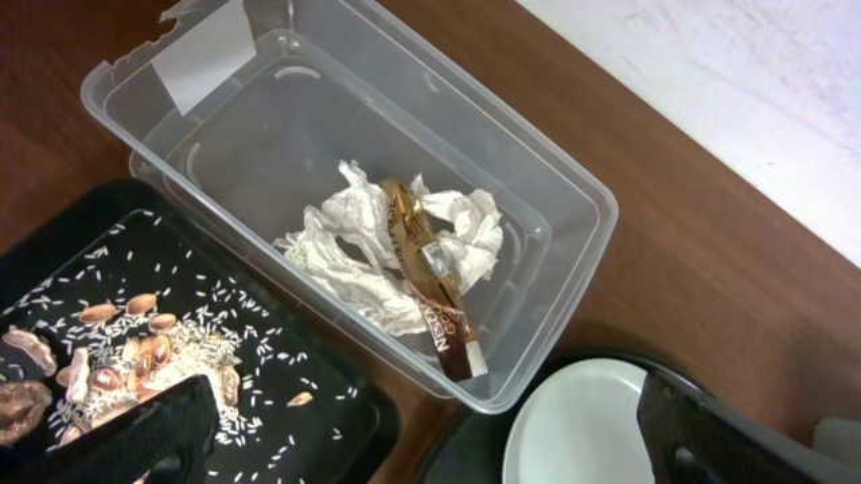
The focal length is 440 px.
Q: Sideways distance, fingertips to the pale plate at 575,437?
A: 12.2 centimetres to the right, approximately.
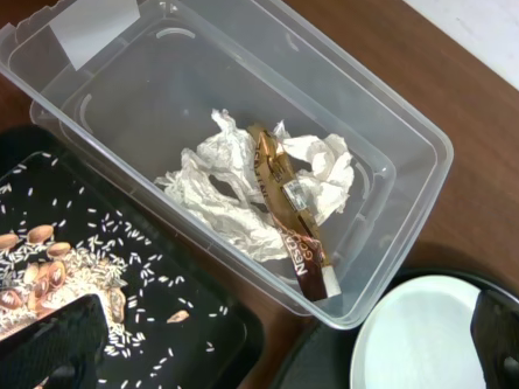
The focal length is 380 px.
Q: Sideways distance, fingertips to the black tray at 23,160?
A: 23.4 centimetres to the left, approximately.
